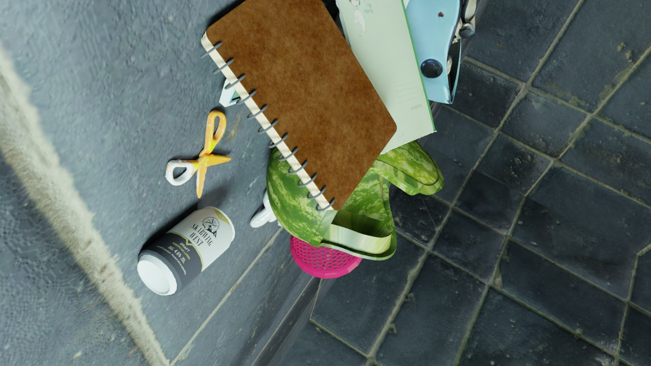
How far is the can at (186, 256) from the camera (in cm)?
57.4
